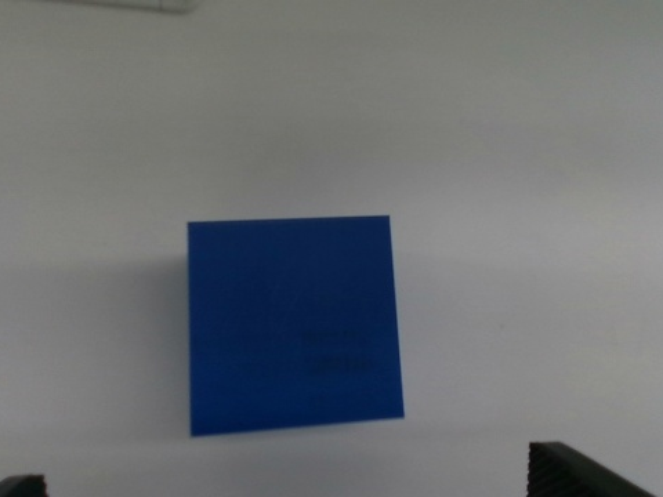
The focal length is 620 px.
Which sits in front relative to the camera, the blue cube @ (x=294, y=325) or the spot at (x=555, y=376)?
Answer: blue cube @ (x=294, y=325)
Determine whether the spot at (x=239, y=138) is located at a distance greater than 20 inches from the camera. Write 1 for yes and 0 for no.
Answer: 0
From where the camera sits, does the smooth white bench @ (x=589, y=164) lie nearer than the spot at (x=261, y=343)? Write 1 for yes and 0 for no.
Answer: 0
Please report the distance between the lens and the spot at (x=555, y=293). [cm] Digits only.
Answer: 19.4
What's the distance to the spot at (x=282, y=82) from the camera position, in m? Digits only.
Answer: 0.198
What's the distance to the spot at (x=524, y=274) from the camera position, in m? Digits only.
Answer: 0.194
